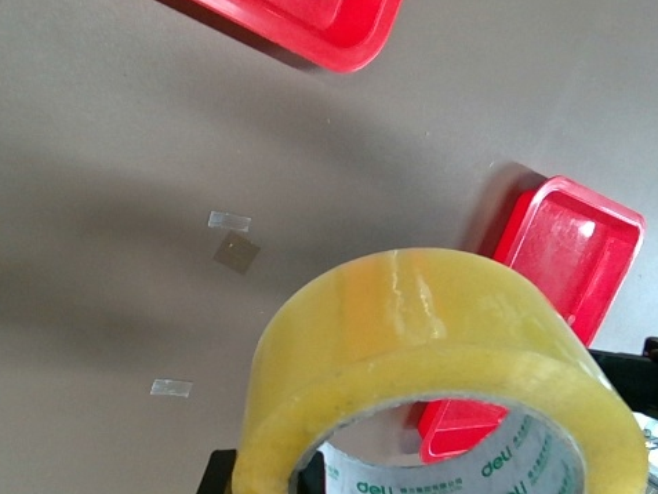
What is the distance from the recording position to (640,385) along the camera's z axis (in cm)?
26.6

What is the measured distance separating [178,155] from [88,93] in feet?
0.207

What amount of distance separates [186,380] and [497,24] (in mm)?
381

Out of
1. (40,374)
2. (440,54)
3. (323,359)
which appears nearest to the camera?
(323,359)

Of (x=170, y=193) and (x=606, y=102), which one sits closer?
(x=170, y=193)

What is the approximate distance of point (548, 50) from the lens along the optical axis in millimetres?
506

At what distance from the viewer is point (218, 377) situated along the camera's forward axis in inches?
16.41

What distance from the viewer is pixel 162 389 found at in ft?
1.278

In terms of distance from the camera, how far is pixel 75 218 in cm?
31.0

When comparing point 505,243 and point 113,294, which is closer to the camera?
point 113,294

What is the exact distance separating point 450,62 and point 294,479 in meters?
0.383

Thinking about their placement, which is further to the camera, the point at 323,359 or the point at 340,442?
the point at 340,442

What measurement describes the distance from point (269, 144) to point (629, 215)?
46.3 centimetres

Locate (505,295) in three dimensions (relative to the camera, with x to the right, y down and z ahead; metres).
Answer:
(0.044, 0.013, 0.137)

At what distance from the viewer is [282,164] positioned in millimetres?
382

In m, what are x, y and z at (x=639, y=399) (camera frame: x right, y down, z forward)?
(0.153, 0.075, 0.266)

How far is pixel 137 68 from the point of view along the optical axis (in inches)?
11.90

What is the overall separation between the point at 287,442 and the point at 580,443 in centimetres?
7.2

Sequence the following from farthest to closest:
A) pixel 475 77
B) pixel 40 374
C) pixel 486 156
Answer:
pixel 486 156 > pixel 475 77 > pixel 40 374

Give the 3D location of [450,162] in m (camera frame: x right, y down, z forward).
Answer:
(0.106, -0.074, 0.484)

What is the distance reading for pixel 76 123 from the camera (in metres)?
0.293

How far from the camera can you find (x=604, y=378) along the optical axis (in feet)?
0.427

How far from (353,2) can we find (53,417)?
1.120 feet
